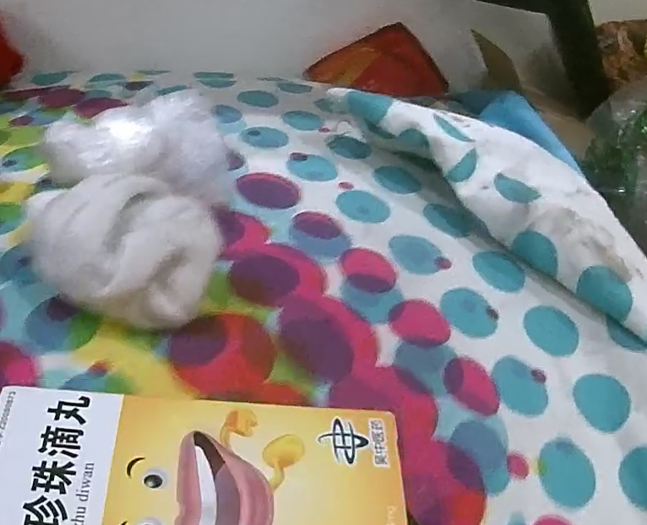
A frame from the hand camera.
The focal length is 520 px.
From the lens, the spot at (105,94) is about 27.8 cm away.
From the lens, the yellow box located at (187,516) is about 8.1 cm away.
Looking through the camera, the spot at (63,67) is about 29.9 cm away.
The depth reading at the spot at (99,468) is 8.4 cm.
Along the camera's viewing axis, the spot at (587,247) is 19.5 cm out.
